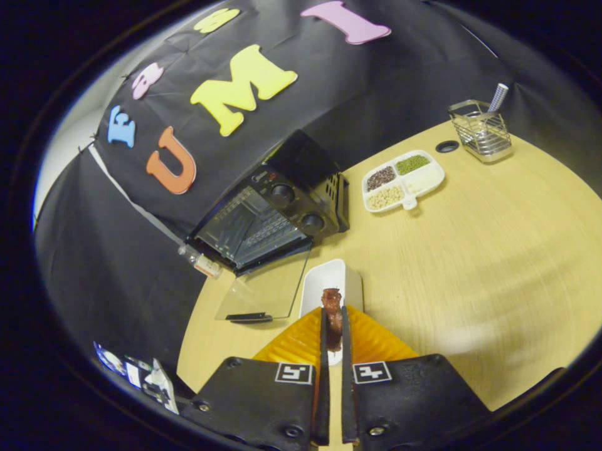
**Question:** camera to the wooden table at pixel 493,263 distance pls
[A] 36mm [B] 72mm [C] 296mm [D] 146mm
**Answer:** D

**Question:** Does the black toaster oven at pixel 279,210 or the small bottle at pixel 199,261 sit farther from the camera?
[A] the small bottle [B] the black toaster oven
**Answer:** A

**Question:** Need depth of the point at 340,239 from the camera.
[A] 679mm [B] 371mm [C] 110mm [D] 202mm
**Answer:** B

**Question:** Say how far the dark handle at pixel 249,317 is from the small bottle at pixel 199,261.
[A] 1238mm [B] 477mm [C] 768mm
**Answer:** B

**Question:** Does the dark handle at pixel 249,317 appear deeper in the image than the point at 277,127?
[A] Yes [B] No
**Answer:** B

